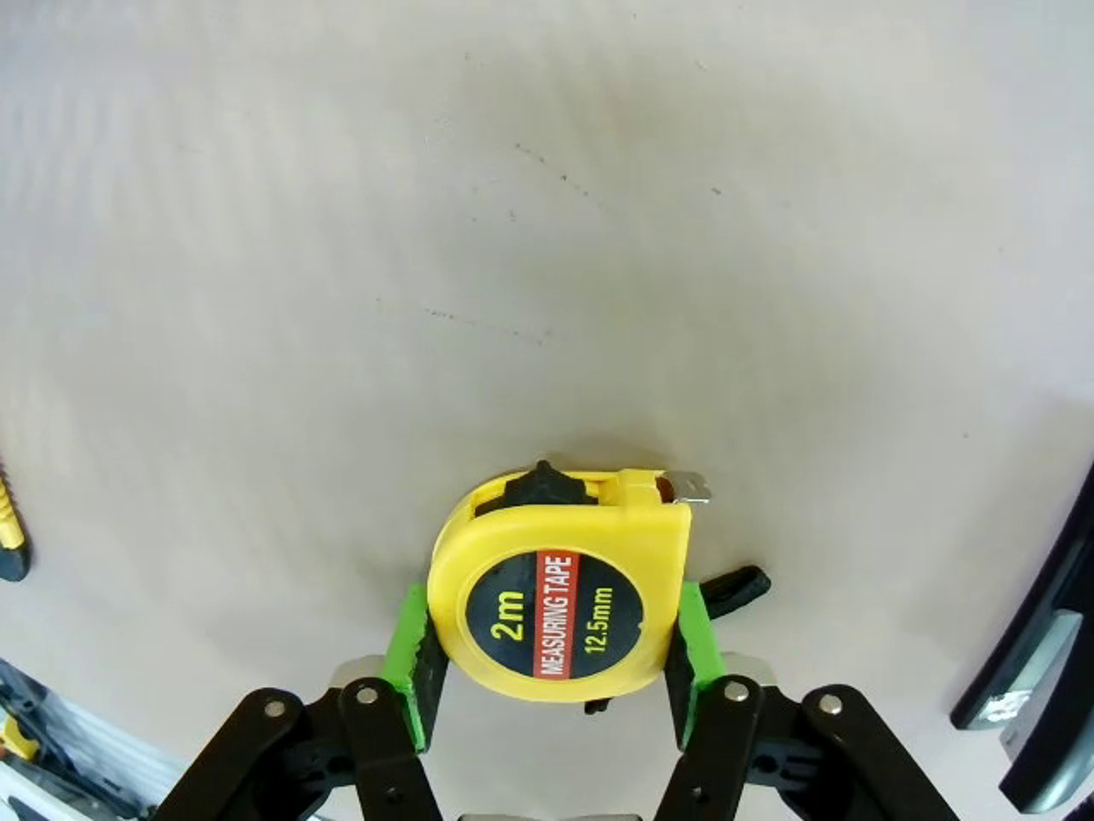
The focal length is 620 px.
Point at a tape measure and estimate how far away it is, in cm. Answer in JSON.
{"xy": [556, 573], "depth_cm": 11.6}
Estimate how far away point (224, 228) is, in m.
0.12
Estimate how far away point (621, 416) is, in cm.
13.3
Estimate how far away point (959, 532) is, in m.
0.14
